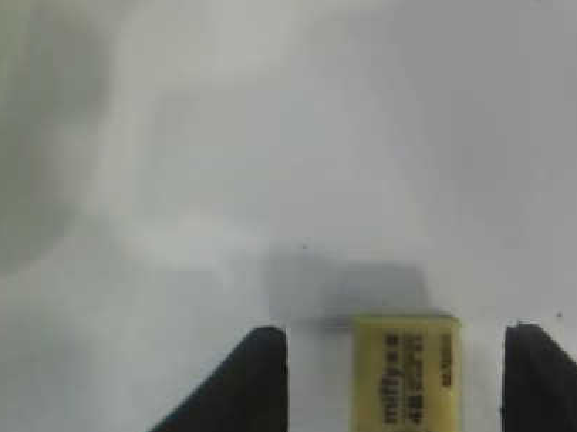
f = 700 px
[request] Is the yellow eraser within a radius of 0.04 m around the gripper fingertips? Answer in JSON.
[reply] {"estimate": true}
